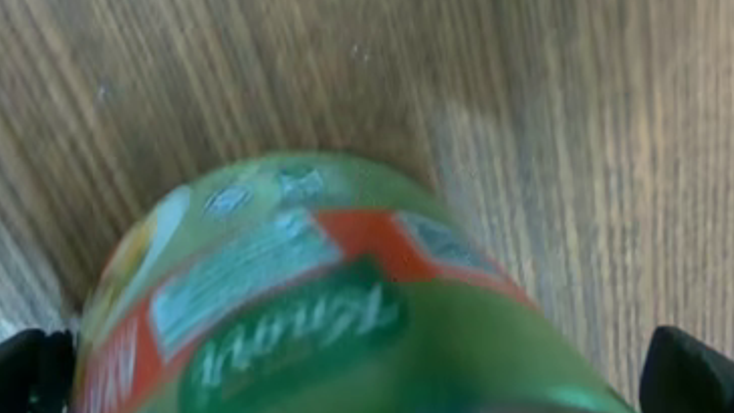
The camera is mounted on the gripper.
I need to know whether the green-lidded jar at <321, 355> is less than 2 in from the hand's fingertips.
Yes

